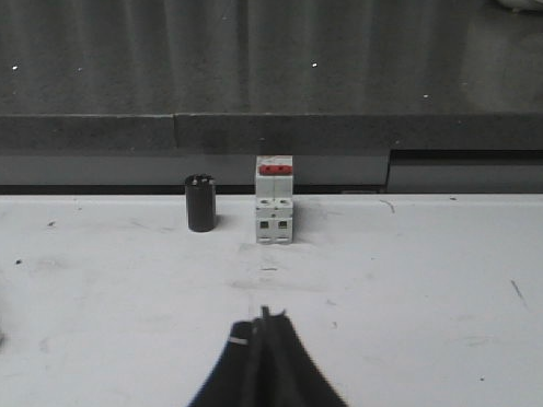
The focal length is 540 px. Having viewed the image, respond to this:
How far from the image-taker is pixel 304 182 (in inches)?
23.88

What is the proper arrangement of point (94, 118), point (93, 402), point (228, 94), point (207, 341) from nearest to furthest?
point (93, 402) → point (207, 341) → point (94, 118) → point (228, 94)

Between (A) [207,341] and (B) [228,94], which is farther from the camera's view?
(B) [228,94]

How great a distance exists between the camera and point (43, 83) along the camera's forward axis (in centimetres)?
63.1

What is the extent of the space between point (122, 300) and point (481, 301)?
299 mm

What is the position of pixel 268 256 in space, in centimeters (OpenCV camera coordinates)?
(-0.3, 5.0, 50.4)

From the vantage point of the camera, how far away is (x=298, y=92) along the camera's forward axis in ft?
1.982

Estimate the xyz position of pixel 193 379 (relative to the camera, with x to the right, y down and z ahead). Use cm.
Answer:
(-5.6, 12.5, 38.0)

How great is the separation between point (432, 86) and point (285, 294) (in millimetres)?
310

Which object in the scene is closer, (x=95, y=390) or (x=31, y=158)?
(x=95, y=390)

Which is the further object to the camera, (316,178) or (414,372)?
(316,178)

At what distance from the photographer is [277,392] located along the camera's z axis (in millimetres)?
84

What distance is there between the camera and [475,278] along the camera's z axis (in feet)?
1.564

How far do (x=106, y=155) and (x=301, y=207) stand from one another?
8.59 inches

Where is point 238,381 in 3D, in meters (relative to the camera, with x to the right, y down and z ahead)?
(-0.005, 0.028, 0.086)

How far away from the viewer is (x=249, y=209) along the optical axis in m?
0.575

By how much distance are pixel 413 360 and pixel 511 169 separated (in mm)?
292

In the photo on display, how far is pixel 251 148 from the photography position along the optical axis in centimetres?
56.8

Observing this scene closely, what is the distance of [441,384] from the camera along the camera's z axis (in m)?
0.376

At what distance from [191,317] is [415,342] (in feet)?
0.575

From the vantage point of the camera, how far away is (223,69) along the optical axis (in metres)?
0.676

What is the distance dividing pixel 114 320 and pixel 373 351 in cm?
20.5

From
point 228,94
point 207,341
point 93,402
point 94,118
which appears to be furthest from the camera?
point 228,94
